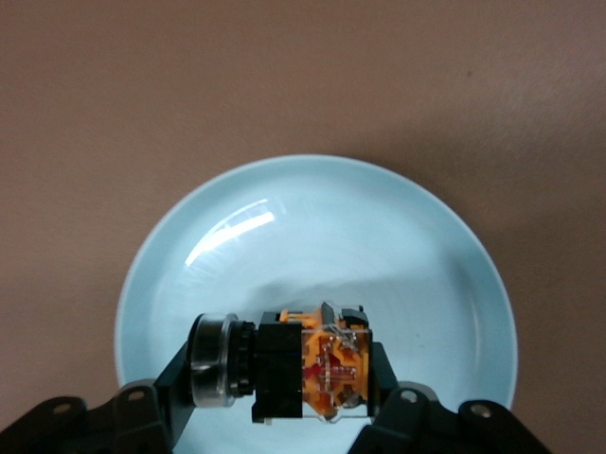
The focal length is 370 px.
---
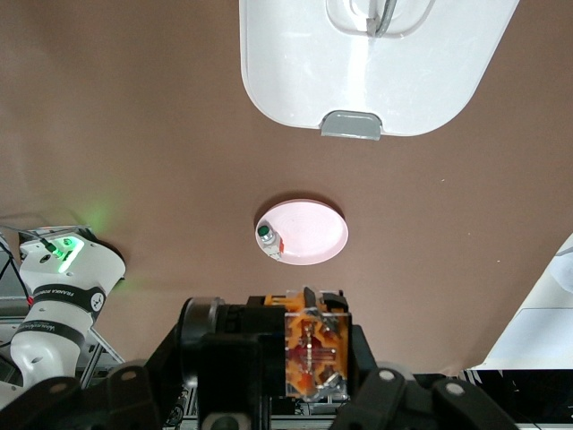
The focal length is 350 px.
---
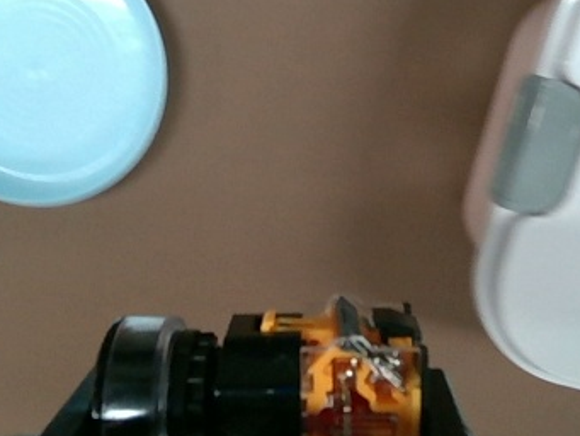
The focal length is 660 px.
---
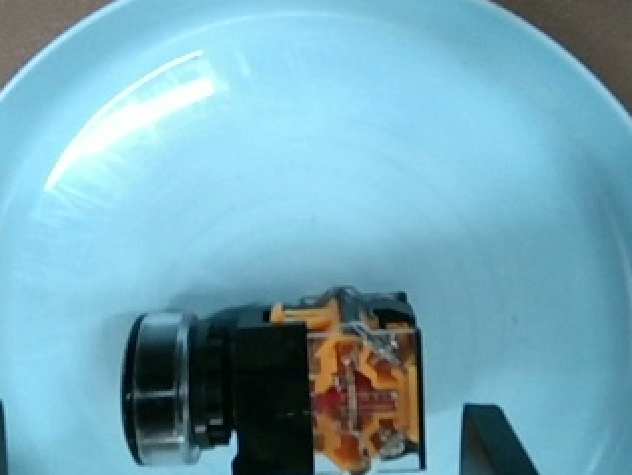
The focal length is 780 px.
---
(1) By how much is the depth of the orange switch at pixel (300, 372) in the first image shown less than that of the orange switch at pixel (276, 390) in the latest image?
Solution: 1.6 inches
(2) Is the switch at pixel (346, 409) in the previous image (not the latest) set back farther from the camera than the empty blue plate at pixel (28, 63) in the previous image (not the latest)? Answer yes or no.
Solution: no
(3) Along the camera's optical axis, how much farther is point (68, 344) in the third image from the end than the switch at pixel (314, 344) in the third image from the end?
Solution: 19.3 inches
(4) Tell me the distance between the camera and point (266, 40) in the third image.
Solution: 17.6 inches
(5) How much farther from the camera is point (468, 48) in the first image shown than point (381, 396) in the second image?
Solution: 2.8 inches
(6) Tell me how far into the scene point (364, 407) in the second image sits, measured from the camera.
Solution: 3.5 inches
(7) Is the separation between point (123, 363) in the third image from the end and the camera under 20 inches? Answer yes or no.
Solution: no
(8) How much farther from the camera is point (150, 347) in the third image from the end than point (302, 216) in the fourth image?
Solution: 34.8 inches
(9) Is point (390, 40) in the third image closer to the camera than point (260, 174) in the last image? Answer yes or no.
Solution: no
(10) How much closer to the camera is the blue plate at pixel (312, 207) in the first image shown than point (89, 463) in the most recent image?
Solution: 1.3 inches
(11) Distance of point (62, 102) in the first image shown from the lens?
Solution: 7.4 inches
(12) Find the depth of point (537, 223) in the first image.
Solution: 6.9 inches
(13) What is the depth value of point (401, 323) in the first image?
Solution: 6.9 inches
